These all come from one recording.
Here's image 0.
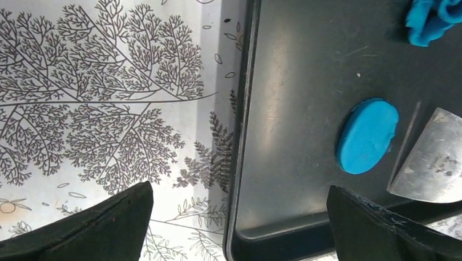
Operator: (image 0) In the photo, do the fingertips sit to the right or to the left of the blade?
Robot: left
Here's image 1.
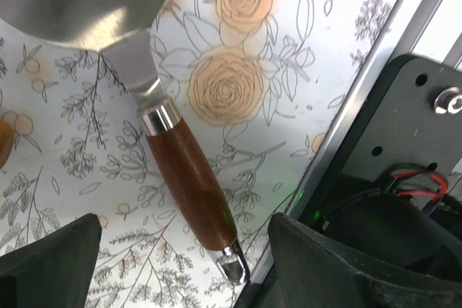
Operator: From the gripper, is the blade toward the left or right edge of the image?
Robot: left
